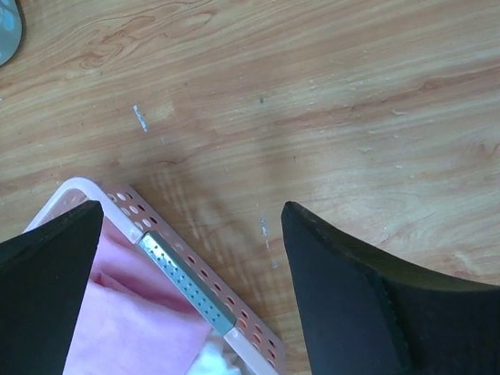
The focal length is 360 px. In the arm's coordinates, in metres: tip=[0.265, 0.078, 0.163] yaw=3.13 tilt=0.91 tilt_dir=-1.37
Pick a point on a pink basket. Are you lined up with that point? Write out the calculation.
Pink basket: pixel (134, 220)
Going straight down, the gripper lands at: (243, 192)
Error right in the picture ≈ -0.063 m
Error up in the picture ≈ -0.016 m
Picture right, in the arm's axes = (cos(yaw), sin(yaw)) = (cos(3.13), sin(3.13)) = (-1.000, 0.012)
Picture up, in the arm's axes = (-sin(yaw), cos(yaw)) = (-0.012, -1.000)
Move = error right * picture right + error up * picture up = -0.063 * (-1.000, 0.012) + (-0.016) * (-0.012, -1.000) = (0.063, 0.015) m
Target = tip + move = (0.265, 0.078) + (0.063, 0.015) = (0.328, 0.093) m
Length of the move = sqrt(0.063^2 + 0.015^2) = 0.065 m
Lined up (within 0.02 m)? 0.065 >= 0.02, so no
